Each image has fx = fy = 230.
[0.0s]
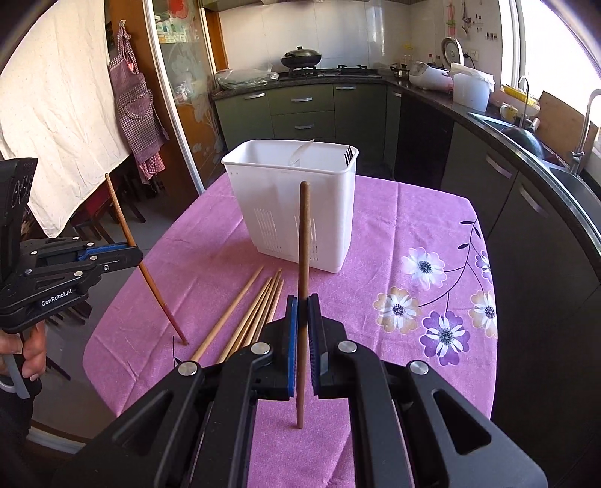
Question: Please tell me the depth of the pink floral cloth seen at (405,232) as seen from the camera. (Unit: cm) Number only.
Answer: 34.4

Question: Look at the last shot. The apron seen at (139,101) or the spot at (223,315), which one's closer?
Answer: spot at (223,315)

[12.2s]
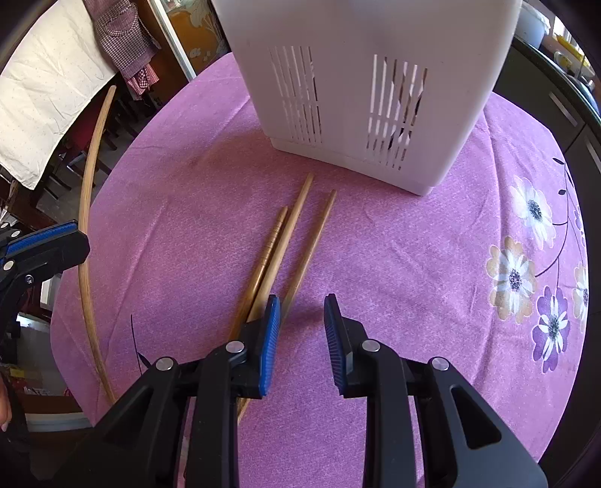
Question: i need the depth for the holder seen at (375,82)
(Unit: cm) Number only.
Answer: 8.2

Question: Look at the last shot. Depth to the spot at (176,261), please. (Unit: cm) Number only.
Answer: 15.6

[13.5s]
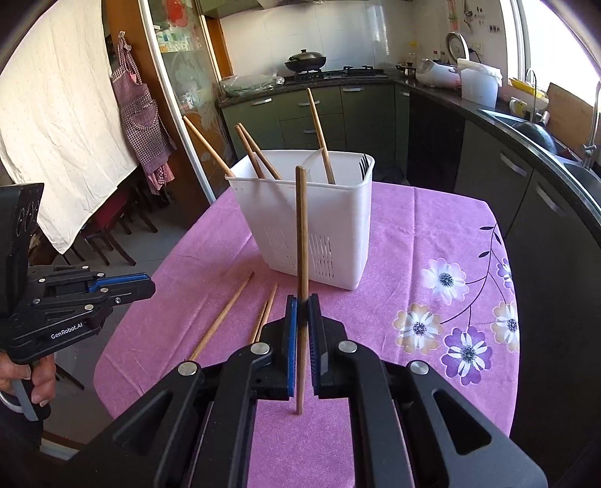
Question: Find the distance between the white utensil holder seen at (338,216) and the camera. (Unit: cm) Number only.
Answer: 19.6

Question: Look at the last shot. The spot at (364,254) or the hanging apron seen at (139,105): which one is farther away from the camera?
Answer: hanging apron seen at (139,105)

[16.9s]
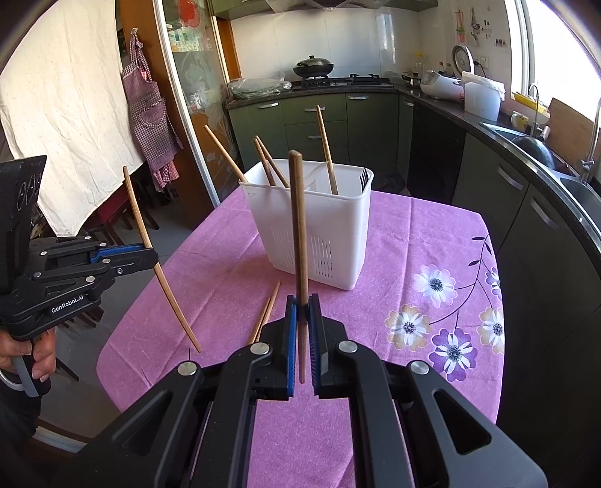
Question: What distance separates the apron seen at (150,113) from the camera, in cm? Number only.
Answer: 90.0

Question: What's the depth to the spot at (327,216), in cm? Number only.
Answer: 22.4

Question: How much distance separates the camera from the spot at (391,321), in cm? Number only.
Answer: 26.7

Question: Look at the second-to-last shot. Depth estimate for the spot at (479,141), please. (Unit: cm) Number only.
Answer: 57.8

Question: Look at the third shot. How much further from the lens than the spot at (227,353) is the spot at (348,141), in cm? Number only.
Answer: 136.1

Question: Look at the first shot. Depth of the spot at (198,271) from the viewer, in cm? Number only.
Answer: 33.8

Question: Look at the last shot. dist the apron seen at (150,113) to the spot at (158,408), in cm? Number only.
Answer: 137.3

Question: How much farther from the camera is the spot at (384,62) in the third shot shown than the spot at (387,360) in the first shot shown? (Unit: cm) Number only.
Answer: 124.0

